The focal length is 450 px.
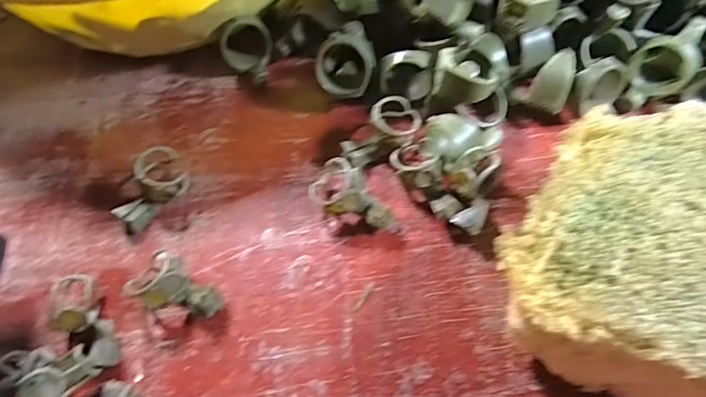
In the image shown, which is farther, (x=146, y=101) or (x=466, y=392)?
(x=146, y=101)

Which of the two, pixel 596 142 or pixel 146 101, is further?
pixel 146 101

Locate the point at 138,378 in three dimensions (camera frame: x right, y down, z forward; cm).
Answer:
(-8.2, 6.9, 17.2)

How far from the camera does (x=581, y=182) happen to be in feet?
0.505

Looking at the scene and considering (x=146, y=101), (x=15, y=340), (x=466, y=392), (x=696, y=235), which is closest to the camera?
(x=696, y=235)

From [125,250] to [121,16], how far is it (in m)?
0.101

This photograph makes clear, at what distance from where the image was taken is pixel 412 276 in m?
0.185

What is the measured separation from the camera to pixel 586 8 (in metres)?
0.211

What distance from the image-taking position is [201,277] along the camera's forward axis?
0.618ft

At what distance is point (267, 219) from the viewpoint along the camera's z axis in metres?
0.200

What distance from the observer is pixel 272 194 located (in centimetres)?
20.5

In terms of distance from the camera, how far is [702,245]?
0.132m

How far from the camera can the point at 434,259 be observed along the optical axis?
188 mm

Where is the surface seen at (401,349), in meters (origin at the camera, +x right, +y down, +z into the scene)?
(0.019, 0.058, 0.172)

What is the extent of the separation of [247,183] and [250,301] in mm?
55

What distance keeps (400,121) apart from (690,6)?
0.463 ft

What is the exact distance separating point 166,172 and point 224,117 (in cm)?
3.9

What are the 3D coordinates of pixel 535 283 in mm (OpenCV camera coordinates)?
(55, 26, 138)

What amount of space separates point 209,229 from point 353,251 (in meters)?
0.065

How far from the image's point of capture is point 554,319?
0.131m

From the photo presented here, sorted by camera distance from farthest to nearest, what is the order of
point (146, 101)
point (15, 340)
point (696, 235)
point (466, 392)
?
1. point (146, 101)
2. point (15, 340)
3. point (466, 392)
4. point (696, 235)

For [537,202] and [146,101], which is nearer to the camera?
[537,202]

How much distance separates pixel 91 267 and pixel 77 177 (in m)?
0.049
